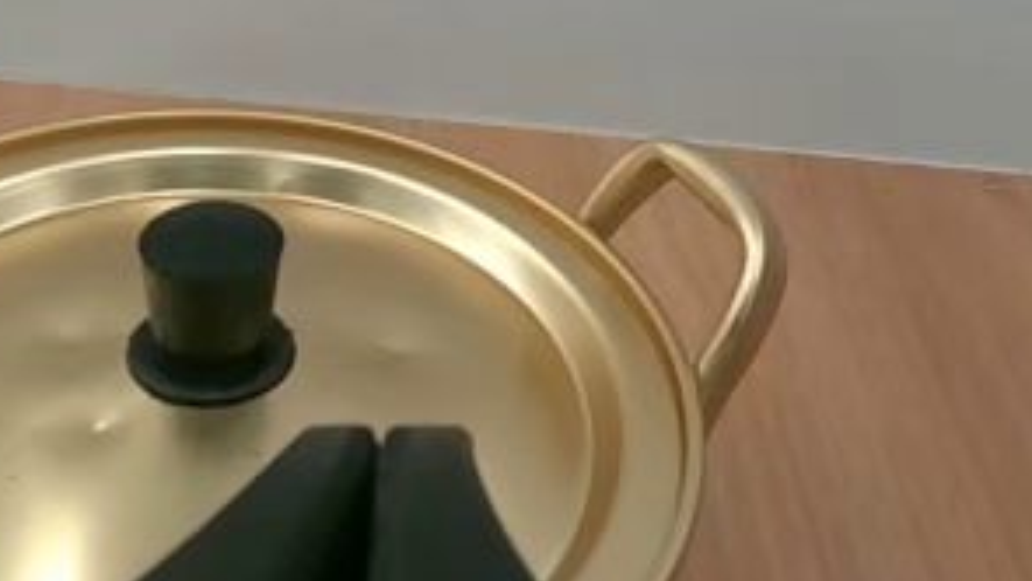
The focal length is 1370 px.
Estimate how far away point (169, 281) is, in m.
0.206
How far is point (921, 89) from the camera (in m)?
0.446
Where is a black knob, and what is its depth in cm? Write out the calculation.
Location: (215, 348)
Edge pixels: (209, 201), (209, 404)
Size in pixels = 404 - 201 = 203 px
Physical size: about 3.2 cm
Depth = focal length * physical size / size in pixels = 1370 * 3.2 / 203 = 21.6 cm
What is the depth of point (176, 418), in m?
0.210
